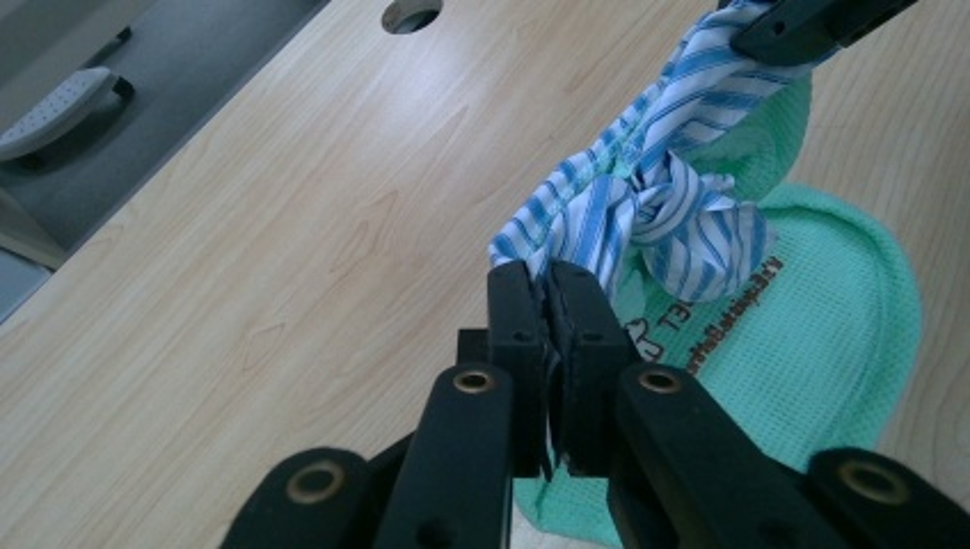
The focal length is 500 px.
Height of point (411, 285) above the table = 0 cm
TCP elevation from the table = 12 cm
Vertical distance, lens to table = 22 cm
